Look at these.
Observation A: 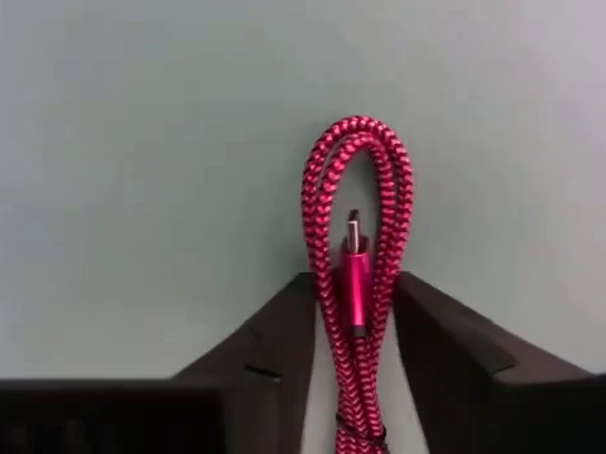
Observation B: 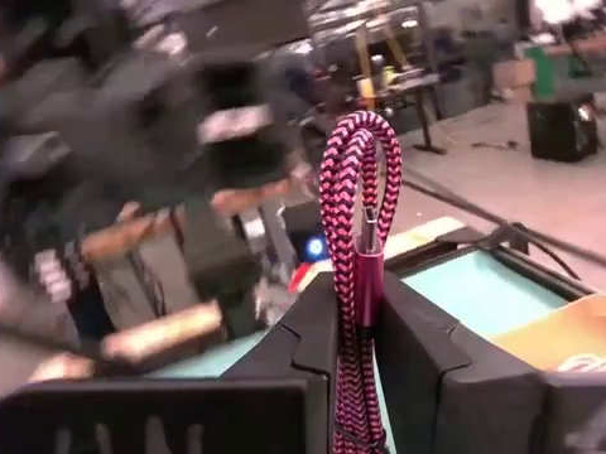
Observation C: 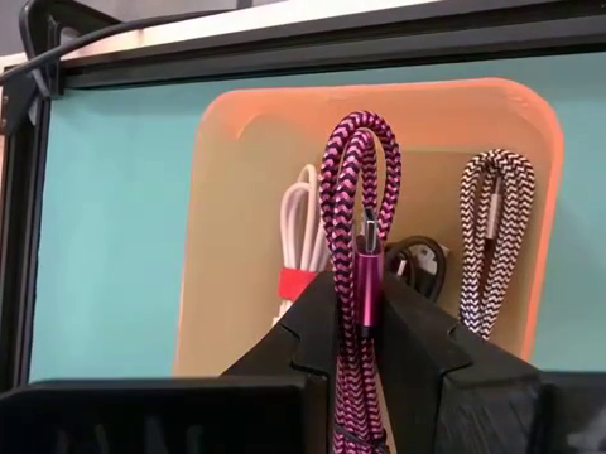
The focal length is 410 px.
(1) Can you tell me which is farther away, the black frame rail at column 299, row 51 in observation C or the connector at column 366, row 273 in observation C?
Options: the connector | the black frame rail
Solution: the black frame rail
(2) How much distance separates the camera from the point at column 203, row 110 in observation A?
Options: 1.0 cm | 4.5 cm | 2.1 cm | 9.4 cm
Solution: 9.4 cm
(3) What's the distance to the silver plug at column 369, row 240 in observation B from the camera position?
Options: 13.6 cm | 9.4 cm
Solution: 9.4 cm
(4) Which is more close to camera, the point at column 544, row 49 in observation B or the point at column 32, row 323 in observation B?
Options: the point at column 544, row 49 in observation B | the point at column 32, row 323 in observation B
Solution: the point at column 32, row 323 in observation B
